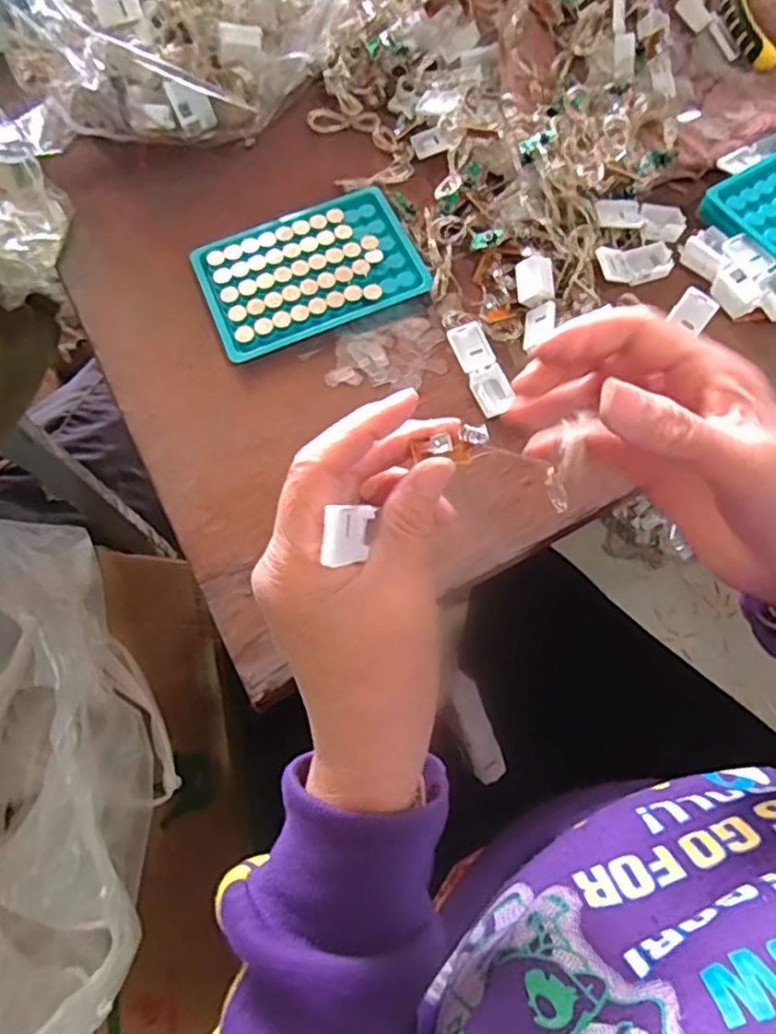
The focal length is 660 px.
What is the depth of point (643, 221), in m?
0.40
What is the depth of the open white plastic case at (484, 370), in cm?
37.7
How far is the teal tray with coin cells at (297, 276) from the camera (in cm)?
41.4
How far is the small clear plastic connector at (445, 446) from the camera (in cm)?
23.5
